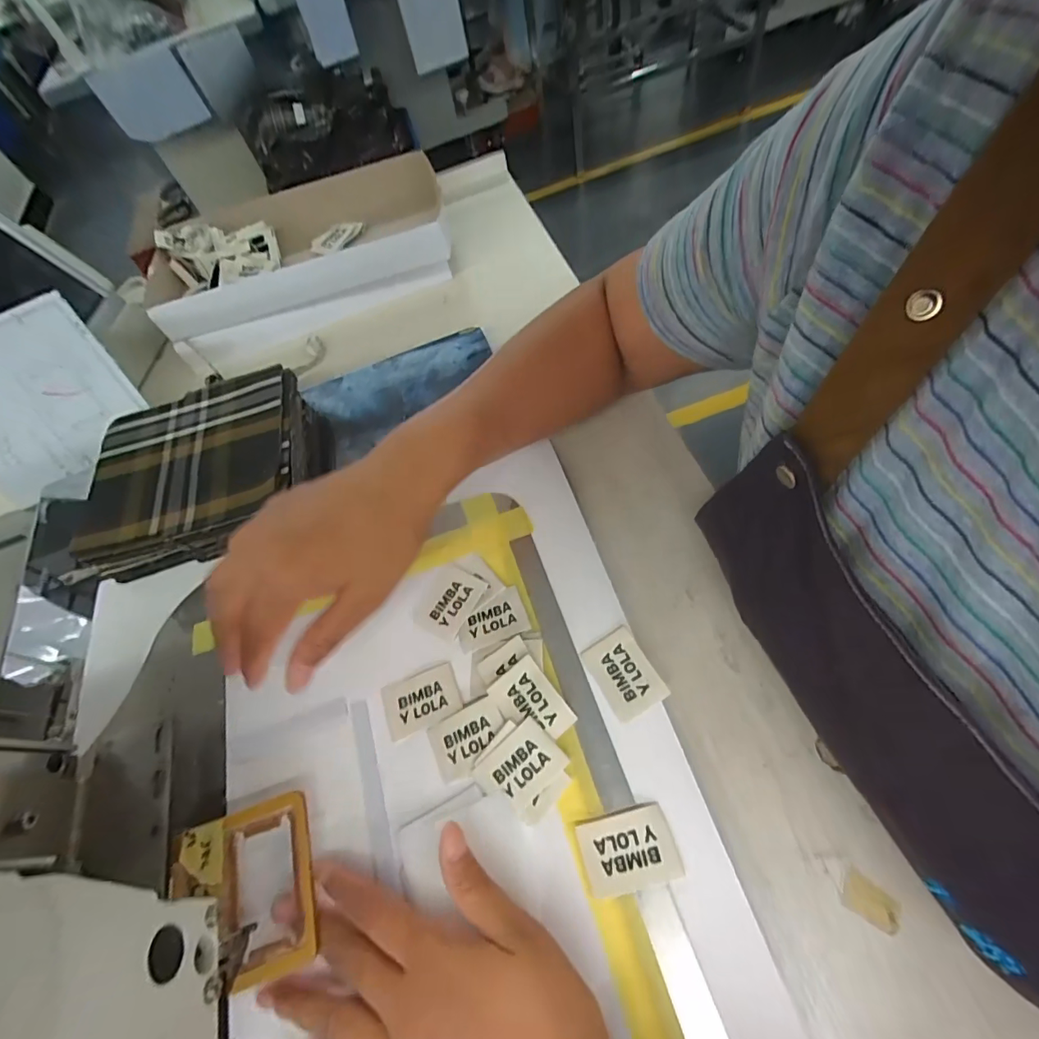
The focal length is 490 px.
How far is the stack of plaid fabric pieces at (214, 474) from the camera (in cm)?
41.4
